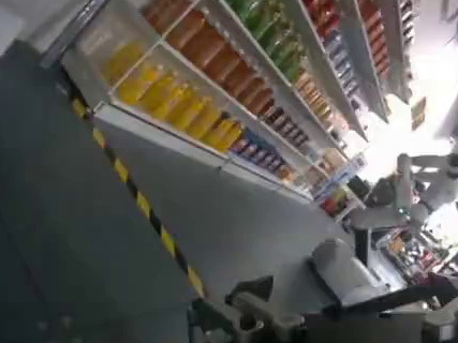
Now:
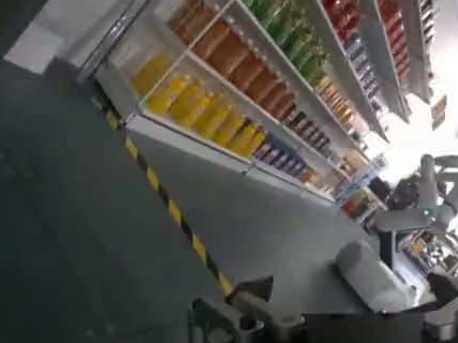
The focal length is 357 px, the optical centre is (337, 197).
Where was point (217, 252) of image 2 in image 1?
[186, 247]
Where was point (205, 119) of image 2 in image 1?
[179, 111]
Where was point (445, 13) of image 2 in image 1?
[426, 15]
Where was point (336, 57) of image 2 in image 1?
[315, 54]
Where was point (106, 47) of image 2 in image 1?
[74, 32]
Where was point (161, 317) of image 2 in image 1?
[123, 311]
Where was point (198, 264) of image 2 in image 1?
[166, 259]
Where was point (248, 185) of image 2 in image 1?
[223, 181]
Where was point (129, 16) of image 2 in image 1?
[98, 1]
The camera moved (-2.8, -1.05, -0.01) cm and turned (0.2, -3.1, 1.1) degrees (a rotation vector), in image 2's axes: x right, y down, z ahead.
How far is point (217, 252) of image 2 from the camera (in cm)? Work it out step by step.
In image 1: (186, 247)
Lens distortion: small
Without the rotation = (186, 247) rotated by (-0.2, 3.1, -1.1) degrees = (209, 250)
Shift in x = 209 - 217 = -8 px, too small to triangulate
Depth by eye ~ 135.8 cm
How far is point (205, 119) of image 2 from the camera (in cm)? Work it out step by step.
In image 1: (179, 111)
Lens distortion: small
Without the rotation = (179, 111) rotated by (-0.2, 3.1, -1.1) degrees = (200, 117)
Shift in x = 200 - 205 = -5 px, too small to triangulate
Depth by eye ~ 187.6 cm
